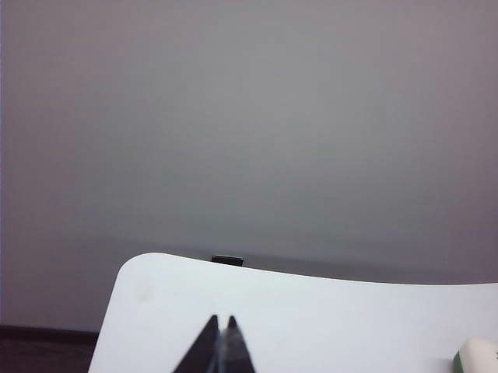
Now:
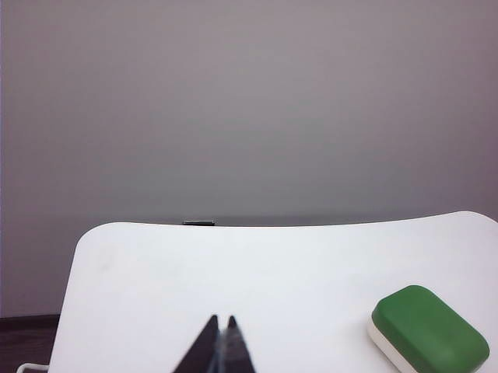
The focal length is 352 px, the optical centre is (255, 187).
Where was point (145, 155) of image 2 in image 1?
[186, 186]
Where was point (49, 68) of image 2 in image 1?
[113, 100]
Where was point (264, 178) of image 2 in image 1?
[298, 221]
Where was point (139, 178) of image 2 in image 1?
[178, 208]
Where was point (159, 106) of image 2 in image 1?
[207, 143]
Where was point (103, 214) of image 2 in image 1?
[138, 239]
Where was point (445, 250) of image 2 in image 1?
[484, 323]
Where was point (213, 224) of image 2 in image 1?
[243, 261]
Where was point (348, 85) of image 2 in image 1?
[392, 141]
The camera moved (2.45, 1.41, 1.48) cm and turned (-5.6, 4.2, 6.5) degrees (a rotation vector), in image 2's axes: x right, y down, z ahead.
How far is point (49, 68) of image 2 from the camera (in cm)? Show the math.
In image 1: (113, 100)
Lens distortion: small
Corrected for the turn = (113, 100) rotated by (5.6, -4.2, -6.5) degrees = (66, 78)
Disparity in x = 66 - 49 = 17 px
Pixels from centre = 66 - 255 = -189 px
Depth = (focal length × move right - pixels from centre × move ahead) / disparity = (352 × 2.45 - (-189) × 1.48) / 17 = (862.4 - (-279.72)) / 17 = 1142.12 / 17 = 67.2 cm
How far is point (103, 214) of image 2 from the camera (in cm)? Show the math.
In image 1: (138, 239)
Lens distortion: small
Corrected for the turn = (138, 239) rotated by (5.6, -4.2, -6.5) degrees = (115, 220)
Disparity in x = 115 - 103 = 12 px
Pixels from centre = 115 - 255 = -140 px
Depth = (focal length × move right - pixels from centre × move ahead) / disparity = (352 × 2.45 - (-140) × 1.48) / 12 = (862.4 - (-207.2)) / 12 = 1069.6 / 12 = 89.1 cm
